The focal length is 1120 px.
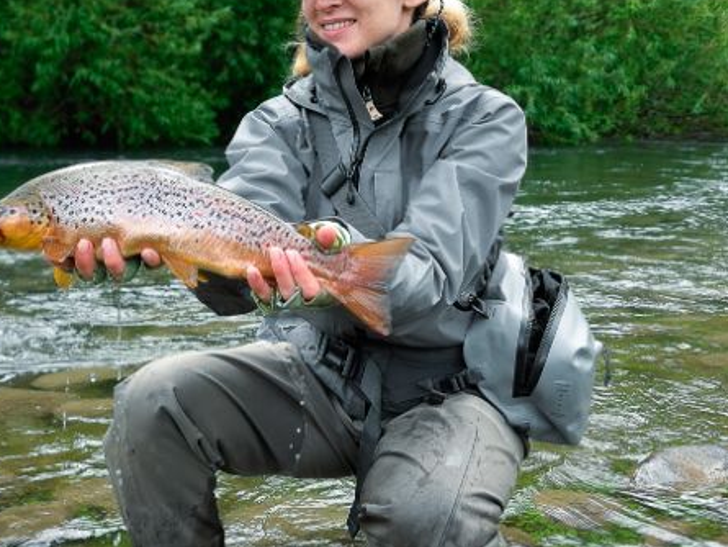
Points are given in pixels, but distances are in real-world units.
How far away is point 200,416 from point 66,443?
204 centimetres

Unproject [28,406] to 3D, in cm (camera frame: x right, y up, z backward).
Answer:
(-170, -68, -553)

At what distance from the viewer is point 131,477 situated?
10.3ft

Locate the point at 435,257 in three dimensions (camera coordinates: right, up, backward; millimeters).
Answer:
(193, 42, -3056)

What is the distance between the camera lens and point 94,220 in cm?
305

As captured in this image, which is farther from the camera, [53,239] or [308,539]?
[308,539]

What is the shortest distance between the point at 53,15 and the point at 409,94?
20.4 meters

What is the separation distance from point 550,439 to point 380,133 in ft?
3.46

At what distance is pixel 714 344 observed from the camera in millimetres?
6733

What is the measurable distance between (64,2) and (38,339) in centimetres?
1686

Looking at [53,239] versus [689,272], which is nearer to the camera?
[53,239]

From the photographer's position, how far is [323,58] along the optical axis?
3.34 m

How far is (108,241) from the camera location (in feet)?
10.0

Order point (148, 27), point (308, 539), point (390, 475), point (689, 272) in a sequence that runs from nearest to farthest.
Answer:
point (390, 475)
point (308, 539)
point (689, 272)
point (148, 27)

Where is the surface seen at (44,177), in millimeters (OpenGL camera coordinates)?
(-895, 269, -3066)

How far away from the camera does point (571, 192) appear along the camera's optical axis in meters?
15.4

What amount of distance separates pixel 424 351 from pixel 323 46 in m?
0.96

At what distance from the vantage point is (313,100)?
136 inches

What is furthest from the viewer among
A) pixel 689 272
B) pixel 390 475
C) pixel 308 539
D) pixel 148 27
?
pixel 148 27

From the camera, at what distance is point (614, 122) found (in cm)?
2571

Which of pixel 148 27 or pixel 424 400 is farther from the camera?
pixel 148 27

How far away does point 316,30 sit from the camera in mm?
3414

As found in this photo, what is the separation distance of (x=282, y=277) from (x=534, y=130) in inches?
914
